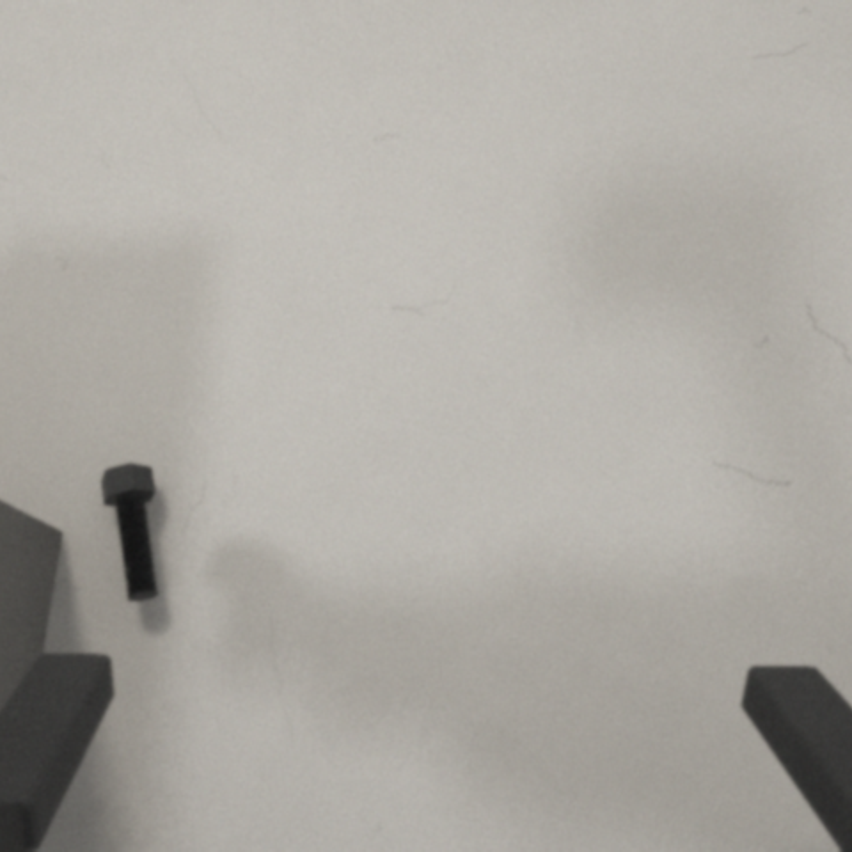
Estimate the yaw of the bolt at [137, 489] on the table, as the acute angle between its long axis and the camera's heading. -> ~12°
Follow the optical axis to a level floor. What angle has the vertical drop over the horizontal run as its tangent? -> ~69°
